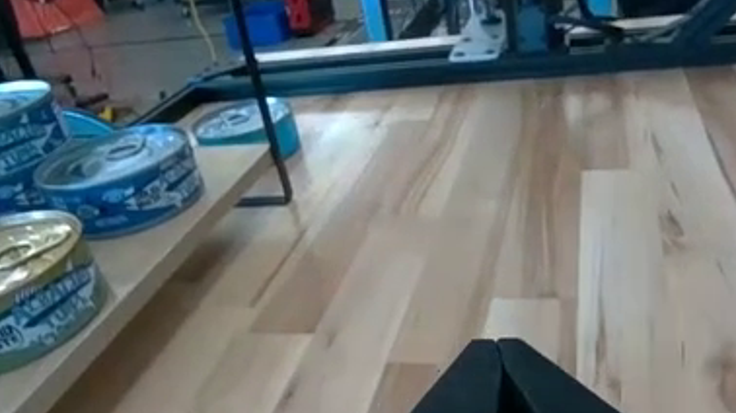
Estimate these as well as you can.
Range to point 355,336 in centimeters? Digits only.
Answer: 31.7
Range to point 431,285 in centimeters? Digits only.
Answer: 34.1
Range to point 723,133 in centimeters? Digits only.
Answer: 42.9
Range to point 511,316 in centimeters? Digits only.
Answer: 30.3
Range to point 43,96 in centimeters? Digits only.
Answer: 40.9
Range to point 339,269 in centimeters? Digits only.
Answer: 37.5
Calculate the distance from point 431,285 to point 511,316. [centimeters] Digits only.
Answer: 5.3
